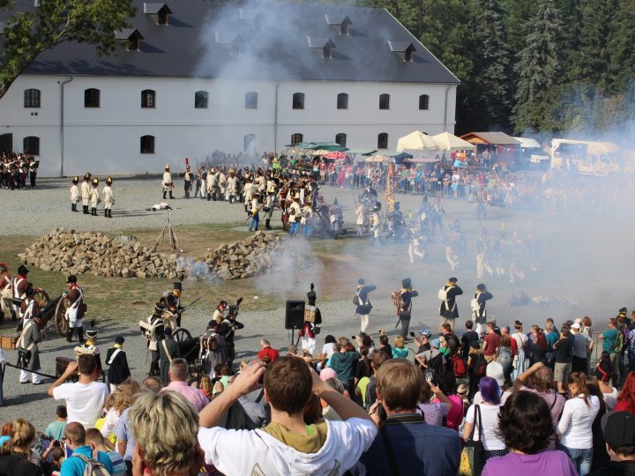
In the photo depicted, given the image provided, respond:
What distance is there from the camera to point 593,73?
202ft

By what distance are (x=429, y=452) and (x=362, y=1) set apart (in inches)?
2460

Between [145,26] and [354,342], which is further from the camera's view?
[145,26]

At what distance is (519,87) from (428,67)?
11040 millimetres

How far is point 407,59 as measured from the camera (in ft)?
202

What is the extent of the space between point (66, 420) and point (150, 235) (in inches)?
872

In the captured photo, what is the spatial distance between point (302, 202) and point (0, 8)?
1987 centimetres

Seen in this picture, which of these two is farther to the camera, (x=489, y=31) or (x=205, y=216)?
(x=489, y=31)

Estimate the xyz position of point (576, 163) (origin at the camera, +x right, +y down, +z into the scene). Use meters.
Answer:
(12.81, -3.69, 49.64)

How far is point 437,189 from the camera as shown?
4749cm

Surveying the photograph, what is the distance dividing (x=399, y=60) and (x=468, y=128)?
412 inches

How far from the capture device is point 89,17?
43.9m

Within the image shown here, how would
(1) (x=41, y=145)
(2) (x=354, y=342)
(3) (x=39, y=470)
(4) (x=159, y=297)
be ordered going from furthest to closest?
(1) (x=41, y=145) > (4) (x=159, y=297) > (2) (x=354, y=342) > (3) (x=39, y=470)

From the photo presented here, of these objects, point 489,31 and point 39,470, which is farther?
point 489,31

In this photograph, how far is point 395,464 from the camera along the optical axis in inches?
229

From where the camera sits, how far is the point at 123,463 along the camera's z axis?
307 inches

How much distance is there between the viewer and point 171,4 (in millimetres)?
56520

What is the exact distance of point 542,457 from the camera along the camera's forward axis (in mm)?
5803

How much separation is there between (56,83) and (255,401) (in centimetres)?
4669

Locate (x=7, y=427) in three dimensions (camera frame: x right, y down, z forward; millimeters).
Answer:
(-2762, 1686, 8870)

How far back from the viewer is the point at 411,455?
5.85m

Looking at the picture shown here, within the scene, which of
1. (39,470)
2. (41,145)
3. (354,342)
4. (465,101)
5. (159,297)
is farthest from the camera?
(465,101)

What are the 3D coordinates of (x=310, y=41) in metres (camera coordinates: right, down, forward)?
(-0.44, -11.39, 58.03)
